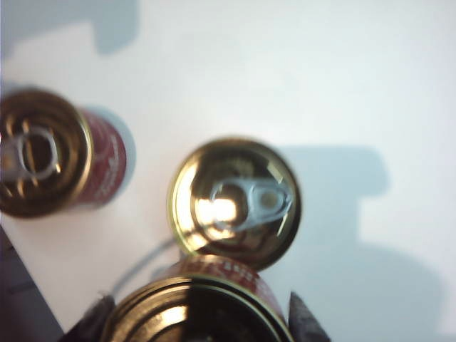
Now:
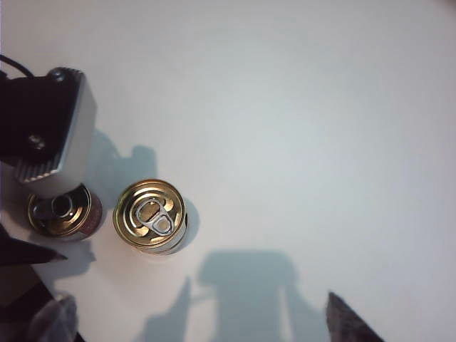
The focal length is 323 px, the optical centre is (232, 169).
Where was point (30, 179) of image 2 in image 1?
moved
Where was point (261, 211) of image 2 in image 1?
[444, 201]
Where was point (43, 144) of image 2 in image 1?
moved
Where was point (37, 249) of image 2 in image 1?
moved
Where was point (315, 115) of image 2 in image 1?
out of view
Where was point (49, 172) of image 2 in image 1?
moved
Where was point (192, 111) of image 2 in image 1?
out of view
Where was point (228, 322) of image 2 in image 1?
out of view
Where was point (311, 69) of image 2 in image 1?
out of view
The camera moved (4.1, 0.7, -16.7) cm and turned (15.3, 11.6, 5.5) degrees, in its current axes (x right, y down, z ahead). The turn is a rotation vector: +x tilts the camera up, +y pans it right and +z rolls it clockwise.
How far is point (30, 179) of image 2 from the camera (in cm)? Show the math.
Same point in image 1: it moved, so can't triangulate
Depth by eye ≈ 14.7 cm
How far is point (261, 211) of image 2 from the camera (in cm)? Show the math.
Same point in image 1: (444, 201)
Lens distortion: small
Without the rotation = (444, 201) rotated by (-15.3, -11.6, -5.5) degrees = (374, 267)
Parallax in x = 374 − 261 = 113 px
Pixels from centre = 374 − 232 = 142 px
Depth = (focal length × move right − pixels from centre × move ahead) / parallax = (323 × 4.1 − 142 × (-16.7)) / 113 = (1324.3 − (-2371.4)) / 113 = 3695.7 / 113 = 32.7 cm
